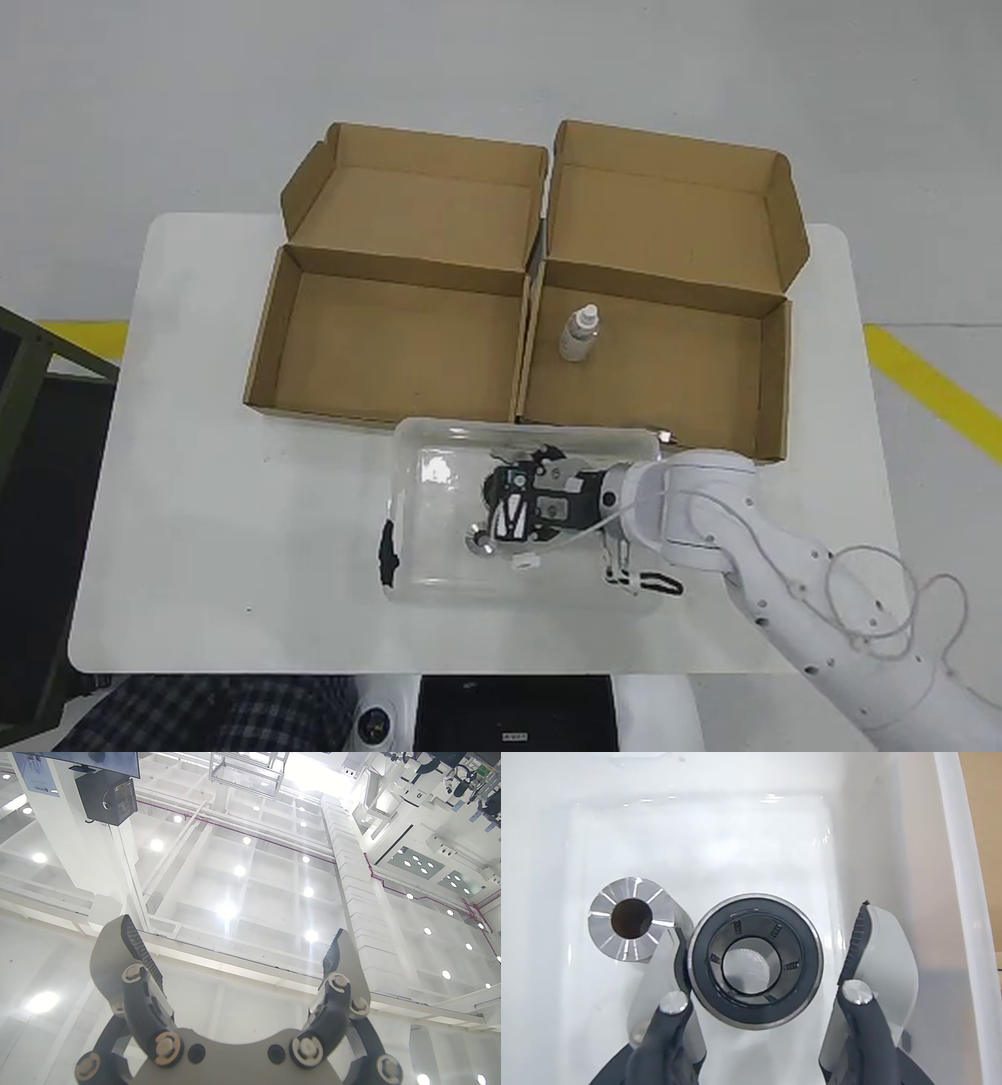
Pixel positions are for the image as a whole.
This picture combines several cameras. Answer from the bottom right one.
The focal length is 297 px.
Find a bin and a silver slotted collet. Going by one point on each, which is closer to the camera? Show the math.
Bin: at (951, 816), depth ≈ 9.6 cm
Silver slotted collet: at (630, 921), depth ≈ 13.3 cm
Compare the depths: 9.6 < 13.3
Closer: bin
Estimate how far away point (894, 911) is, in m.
0.133
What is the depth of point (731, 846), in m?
0.190
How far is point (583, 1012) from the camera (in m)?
0.167
